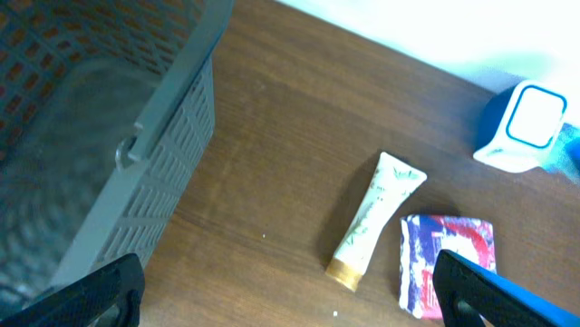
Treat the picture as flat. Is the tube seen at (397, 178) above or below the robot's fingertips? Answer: Above
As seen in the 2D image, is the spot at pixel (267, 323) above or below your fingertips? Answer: Below
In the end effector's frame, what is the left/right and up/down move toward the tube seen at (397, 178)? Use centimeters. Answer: Right by 16.4 centimeters / down by 14.7 centimeters
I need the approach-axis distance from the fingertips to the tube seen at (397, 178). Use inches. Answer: 13.0 inches
